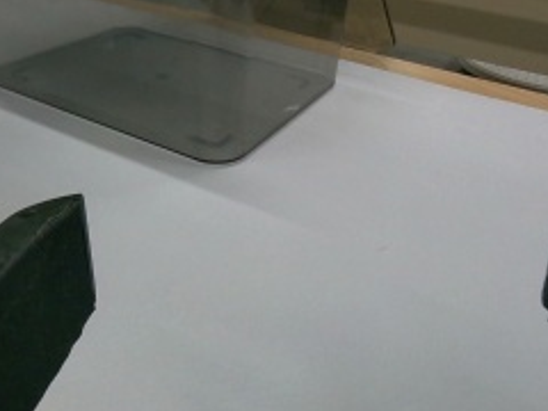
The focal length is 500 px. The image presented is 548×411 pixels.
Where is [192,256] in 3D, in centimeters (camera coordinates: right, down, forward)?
(-3.5, 2.2, 21.8)

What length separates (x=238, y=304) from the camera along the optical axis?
0.20 meters

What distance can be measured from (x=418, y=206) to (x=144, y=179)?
0.476ft

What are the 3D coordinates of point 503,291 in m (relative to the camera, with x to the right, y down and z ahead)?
(0.098, 0.036, 0.213)

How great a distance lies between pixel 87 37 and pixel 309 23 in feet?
0.42

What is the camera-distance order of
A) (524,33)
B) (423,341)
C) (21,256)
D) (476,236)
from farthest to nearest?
(524,33) > (476,236) > (423,341) > (21,256)

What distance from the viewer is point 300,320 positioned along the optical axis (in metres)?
0.19

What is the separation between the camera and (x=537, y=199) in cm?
27.1

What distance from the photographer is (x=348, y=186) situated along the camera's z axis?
0.889 feet

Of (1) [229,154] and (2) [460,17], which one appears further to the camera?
(2) [460,17]

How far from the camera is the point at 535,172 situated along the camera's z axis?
0.967 ft

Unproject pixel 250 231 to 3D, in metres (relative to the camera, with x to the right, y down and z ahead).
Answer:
(-0.011, 0.012, 0.235)

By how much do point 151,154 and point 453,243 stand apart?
16.9cm

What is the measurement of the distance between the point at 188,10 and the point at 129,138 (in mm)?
97

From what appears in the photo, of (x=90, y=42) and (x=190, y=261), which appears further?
(x=90, y=42)

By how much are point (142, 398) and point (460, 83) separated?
0.36m

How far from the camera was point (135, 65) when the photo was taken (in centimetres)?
26.3

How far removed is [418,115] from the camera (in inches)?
13.72

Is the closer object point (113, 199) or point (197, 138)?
point (113, 199)

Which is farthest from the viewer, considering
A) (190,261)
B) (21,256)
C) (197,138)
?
(197,138)

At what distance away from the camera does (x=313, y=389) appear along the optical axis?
0.560ft

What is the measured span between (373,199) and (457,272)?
2.36 inches

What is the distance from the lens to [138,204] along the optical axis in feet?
0.81
